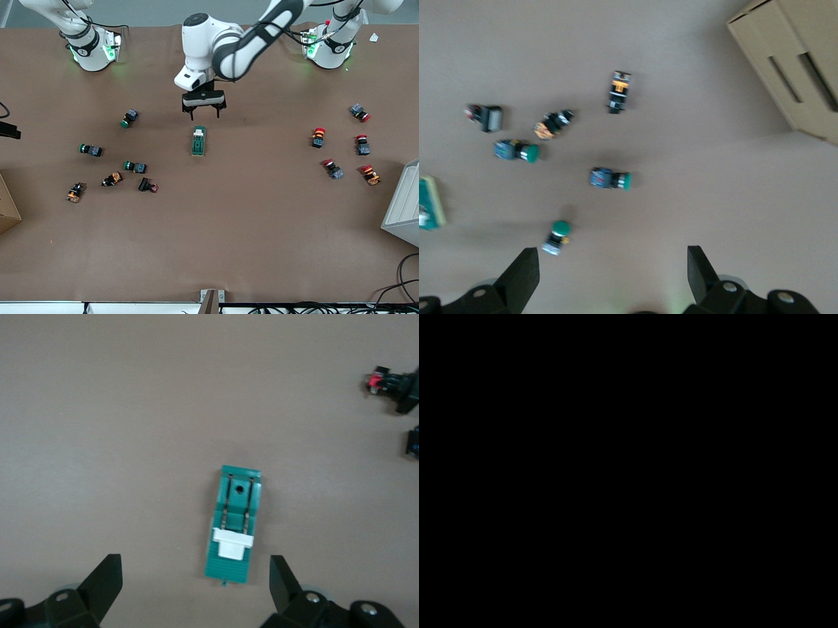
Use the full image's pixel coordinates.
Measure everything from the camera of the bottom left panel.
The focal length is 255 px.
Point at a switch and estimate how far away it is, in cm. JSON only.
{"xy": [234, 523], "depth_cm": 26.0}
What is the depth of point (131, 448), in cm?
31.4
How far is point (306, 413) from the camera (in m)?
0.322
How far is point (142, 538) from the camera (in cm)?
29.2
